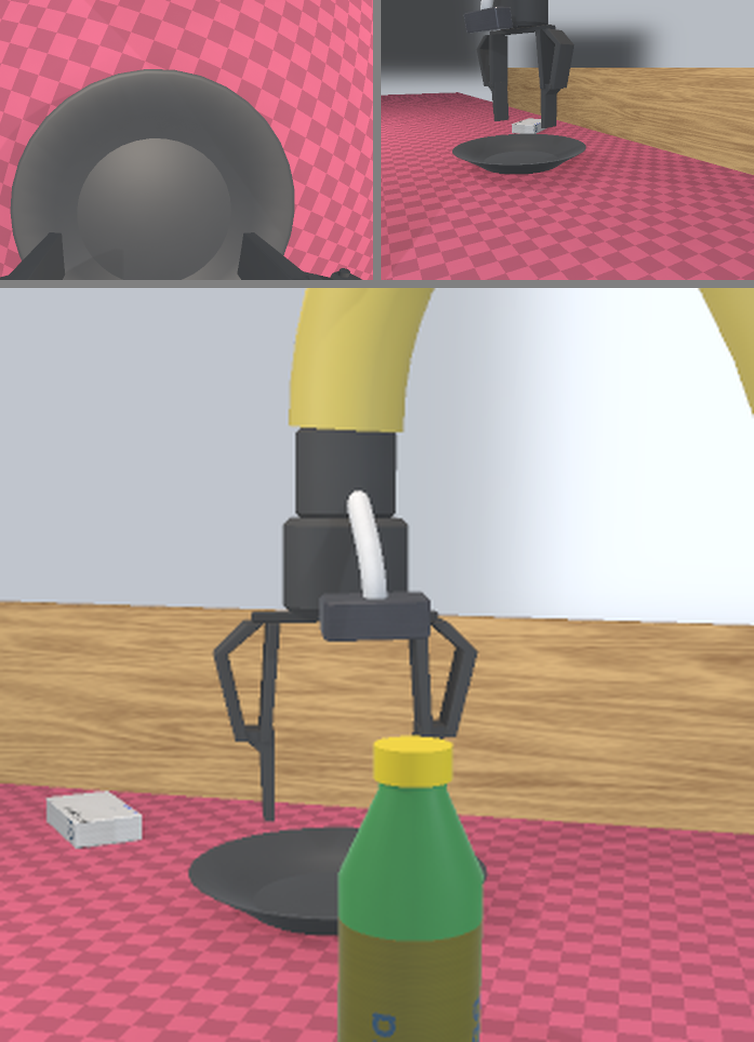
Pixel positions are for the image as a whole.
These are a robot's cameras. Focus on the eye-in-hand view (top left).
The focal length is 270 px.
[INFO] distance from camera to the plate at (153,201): 0.17 m
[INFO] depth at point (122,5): 0.17 m
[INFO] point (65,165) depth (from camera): 0.15 m
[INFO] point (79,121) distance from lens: 0.15 m
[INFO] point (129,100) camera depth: 0.16 m
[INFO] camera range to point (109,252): 0.17 m
